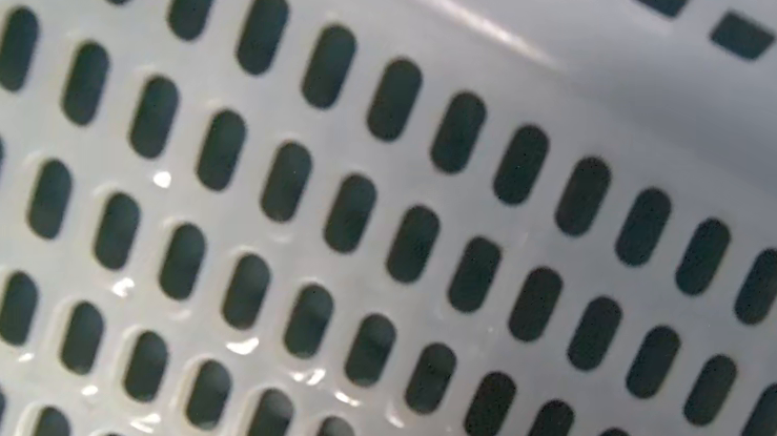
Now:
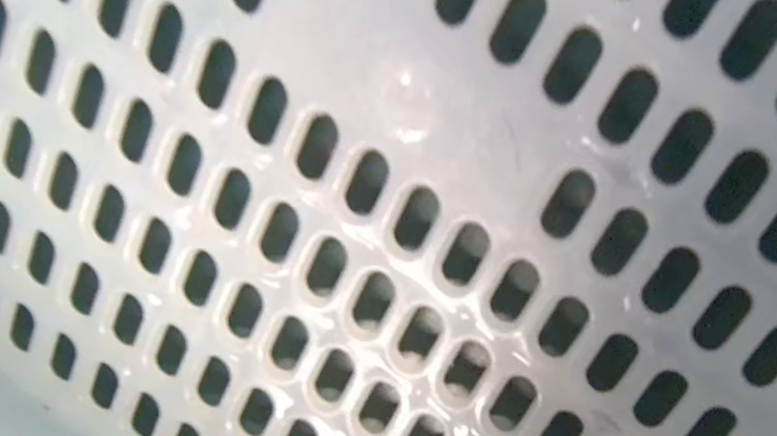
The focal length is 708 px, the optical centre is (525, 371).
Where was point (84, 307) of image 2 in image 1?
out of view
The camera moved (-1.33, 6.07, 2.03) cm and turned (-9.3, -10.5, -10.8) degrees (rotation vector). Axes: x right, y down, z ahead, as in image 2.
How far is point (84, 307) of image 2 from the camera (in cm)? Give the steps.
In image 1: out of view, so can't triangulate
Estimated depth ≈ 14.7 cm
